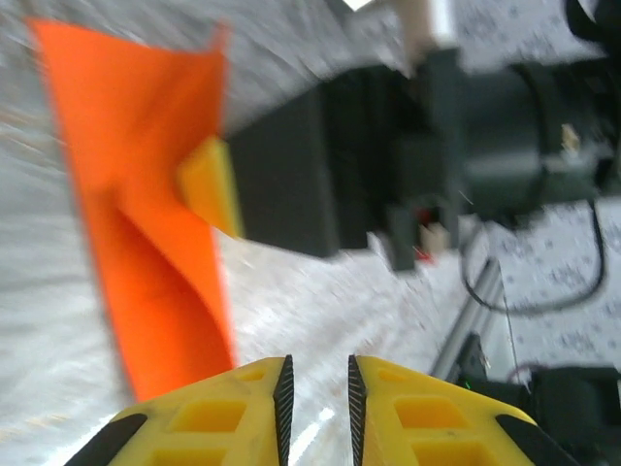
Which is nearer to us in this shot, the paper @ (145, 205) or the spot at pixel (414, 165)?
A) the spot at pixel (414, 165)
B) the paper @ (145, 205)
=> A
Along the viewing direction, how far away is the spot at pixel (73, 294)?
A) 215mm
B) 124mm
C) 373mm
=> B
Quick one: depth of the spot at pixel (464, 46)?
A) 324mm
B) 575mm
=> B
What's the camera depth reading for the spot at pixel (121, 107)?
A) 142mm
B) 284mm
=> A
Need to know the nearer one: the spot at pixel (582, 145) or the spot at pixel (441, 143).
A) the spot at pixel (441, 143)
B) the spot at pixel (582, 145)
=> A
Estimate the camera's range to the spot at pixel (3, 282).
A) 109mm
B) 155mm
C) 54mm
D) 77mm
=> A
